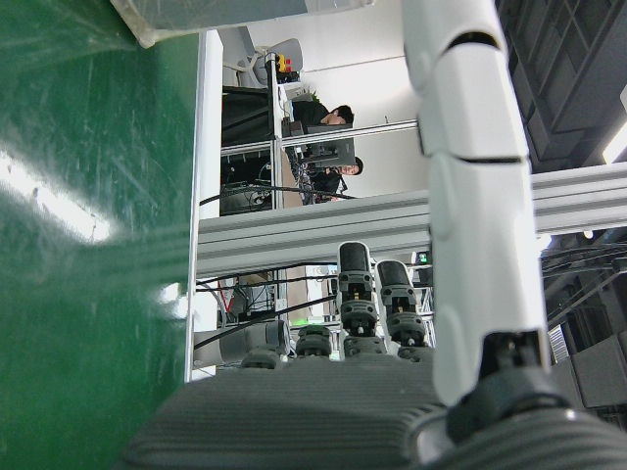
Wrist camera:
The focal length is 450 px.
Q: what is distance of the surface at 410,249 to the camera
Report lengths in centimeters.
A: 47.6 cm
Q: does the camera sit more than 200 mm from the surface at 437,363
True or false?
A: false
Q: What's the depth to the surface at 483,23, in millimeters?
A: 87 mm
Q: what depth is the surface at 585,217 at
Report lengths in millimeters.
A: 456 mm
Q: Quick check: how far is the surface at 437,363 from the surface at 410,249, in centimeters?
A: 40.2 cm
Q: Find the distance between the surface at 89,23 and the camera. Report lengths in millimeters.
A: 228 mm
